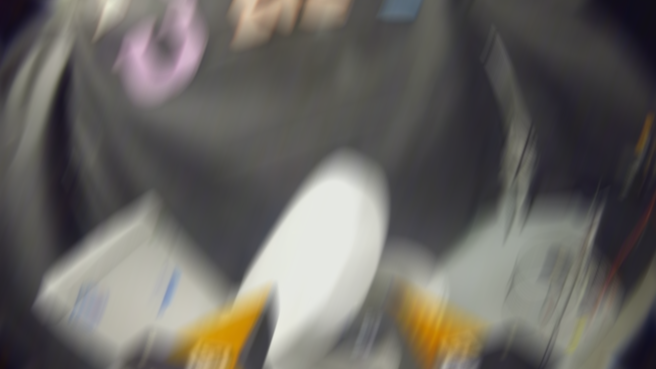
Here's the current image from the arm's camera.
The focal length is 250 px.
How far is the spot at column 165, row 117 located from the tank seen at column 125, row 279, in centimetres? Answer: 56.5 cm
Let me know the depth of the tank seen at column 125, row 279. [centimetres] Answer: 25.7 cm
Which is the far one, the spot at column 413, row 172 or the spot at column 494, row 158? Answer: The spot at column 494, row 158
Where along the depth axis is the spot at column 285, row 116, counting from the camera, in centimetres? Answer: 65.3 cm
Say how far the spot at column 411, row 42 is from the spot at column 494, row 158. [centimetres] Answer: 61.5 cm
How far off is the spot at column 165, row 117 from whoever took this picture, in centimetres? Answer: 61.1 cm
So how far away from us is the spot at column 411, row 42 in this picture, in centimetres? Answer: 63.3 cm
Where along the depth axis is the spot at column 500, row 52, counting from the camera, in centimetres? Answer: 69.7 cm
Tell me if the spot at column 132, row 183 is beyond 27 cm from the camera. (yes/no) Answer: Yes
